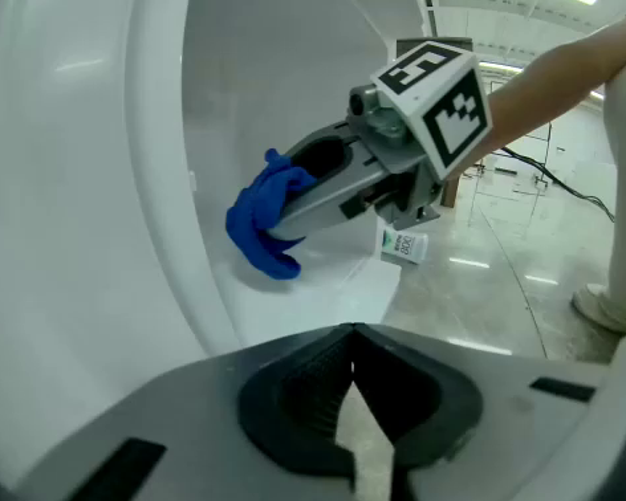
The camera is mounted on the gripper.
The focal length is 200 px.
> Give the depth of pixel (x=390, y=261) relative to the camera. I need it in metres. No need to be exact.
Looks like 0.42 m.
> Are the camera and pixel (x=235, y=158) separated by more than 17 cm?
yes
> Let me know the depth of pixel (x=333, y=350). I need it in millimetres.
It's 88 mm away.
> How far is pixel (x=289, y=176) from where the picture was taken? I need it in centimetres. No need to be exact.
Around 13 cm.
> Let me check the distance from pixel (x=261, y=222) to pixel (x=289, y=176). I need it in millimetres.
Straight line: 37 mm.
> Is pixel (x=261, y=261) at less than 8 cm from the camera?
no
